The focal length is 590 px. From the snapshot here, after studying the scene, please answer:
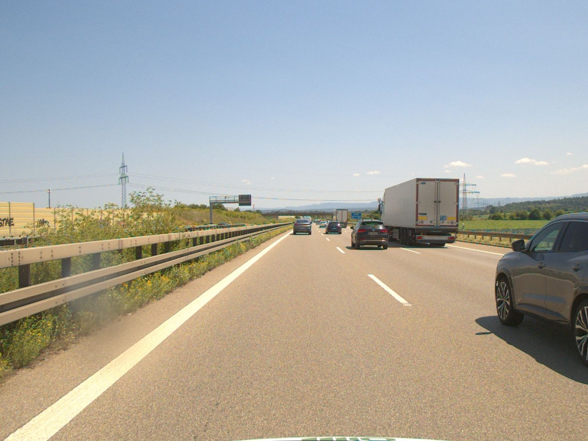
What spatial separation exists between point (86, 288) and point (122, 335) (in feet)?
3.45

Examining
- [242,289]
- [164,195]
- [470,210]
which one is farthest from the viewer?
[470,210]

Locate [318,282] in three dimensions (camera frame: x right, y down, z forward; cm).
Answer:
(63, 149, 1489)

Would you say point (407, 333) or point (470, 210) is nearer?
point (407, 333)

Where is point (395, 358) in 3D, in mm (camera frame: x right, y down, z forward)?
(1161, 1499, 6720)

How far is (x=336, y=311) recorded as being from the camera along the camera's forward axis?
396 inches

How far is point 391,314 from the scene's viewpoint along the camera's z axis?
9915mm

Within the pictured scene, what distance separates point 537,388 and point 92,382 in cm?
419

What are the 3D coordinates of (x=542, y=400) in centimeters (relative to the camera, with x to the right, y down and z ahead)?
(219, 150, 515)

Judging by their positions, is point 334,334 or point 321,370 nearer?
point 321,370

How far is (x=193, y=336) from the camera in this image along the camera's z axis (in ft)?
26.3

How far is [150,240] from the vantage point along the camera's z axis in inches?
514

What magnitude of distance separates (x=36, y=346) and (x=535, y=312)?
6.08m

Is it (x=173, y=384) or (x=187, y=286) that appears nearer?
(x=173, y=384)

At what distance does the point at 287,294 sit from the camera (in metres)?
12.6

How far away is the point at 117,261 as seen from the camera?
10813 mm

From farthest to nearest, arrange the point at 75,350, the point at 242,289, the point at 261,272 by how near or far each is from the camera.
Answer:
the point at 261,272 > the point at 242,289 > the point at 75,350

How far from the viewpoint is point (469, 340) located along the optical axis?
25.3 feet

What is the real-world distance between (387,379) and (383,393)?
0.44 metres

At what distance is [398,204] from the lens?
136 ft

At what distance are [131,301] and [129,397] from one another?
4.55 metres

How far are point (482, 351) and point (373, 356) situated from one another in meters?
1.34

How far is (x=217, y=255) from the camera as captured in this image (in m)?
19.9
